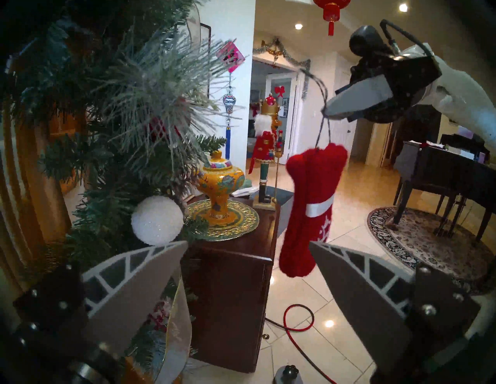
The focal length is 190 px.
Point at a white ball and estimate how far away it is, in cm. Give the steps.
Position in the image: (157, 216)
Endpoints: (142, 241), (172, 200)
Apparent span = sqrt((172 - 142)**2 + (241 - 200)**2) = 51 px
Actual span ~ 6.6 cm
Distance = focal length * actual span / apparent span = 190 * 6.6 / 51 = 24.6 cm
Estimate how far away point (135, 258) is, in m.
0.078
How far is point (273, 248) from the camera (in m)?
0.476
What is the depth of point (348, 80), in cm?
346.8
